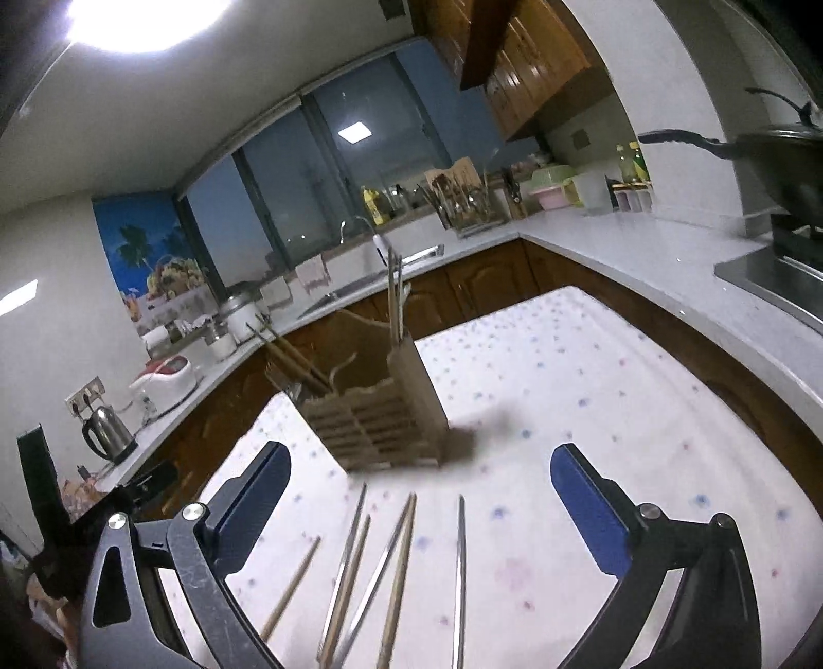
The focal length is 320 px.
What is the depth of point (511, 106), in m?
1.161
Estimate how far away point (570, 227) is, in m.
0.895
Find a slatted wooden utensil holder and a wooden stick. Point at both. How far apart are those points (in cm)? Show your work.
Slatted wooden utensil holder: at (381, 414), depth ≈ 32.8 cm
Wooden stick: at (304, 565), depth ≈ 26.6 cm
Offset across the image ≈ 18.2 cm
Depth offset = 32.8 - 26.6 = 6.2 cm
Distance = sqrt(offset across the image^2 + depth offset^2) = sqrt(18.2^2 + 6.2^2) = 19.2 cm
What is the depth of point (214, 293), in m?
2.168
